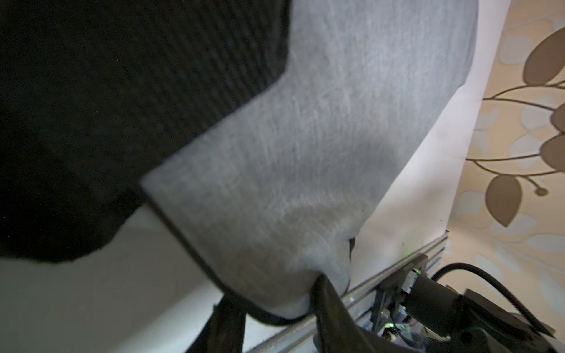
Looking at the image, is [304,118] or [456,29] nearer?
[304,118]

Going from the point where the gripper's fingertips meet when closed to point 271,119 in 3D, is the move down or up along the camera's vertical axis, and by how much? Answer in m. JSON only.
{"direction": "up", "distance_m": 0.065}

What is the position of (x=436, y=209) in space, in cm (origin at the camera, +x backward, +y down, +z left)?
(-39.0, 6.2, -30.7)

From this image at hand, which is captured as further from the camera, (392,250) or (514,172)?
(514,172)

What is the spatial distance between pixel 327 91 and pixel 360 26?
2.4cm

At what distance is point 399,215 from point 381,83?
9.10 inches

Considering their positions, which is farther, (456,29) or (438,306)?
(438,306)

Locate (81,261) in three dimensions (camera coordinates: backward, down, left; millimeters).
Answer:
(-71, 29, 73)

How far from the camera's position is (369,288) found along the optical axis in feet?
0.813

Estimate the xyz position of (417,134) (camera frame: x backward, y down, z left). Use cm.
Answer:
(-14.0, -2.7, -9.6)

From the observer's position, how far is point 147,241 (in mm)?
83

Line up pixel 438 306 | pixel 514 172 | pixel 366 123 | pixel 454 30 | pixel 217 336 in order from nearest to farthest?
1. pixel 217 336
2. pixel 366 123
3. pixel 454 30
4. pixel 438 306
5. pixel 514 172

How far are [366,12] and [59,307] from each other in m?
0.145

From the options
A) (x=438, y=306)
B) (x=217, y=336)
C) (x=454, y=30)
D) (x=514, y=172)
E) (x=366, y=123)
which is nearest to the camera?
(x=217, y=336)

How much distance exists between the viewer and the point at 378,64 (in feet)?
0.261

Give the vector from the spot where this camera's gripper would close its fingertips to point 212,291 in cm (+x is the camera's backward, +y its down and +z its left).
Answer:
(-1.3, 0.9, 3.8)

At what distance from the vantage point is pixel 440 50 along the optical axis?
12.2 cm

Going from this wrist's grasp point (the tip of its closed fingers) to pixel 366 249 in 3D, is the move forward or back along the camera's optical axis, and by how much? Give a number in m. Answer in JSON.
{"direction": "forward", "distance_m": 0.128}

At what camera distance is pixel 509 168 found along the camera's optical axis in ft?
1.481

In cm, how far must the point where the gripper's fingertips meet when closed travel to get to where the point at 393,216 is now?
21.3

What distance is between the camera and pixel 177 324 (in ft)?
0.328

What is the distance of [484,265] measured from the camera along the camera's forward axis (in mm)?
476

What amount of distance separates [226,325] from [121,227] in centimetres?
5.3

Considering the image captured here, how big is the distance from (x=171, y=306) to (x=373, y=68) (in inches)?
5.32

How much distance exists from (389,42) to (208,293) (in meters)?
0.141

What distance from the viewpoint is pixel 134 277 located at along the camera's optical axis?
0.273ft

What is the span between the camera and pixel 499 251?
0.457 metres
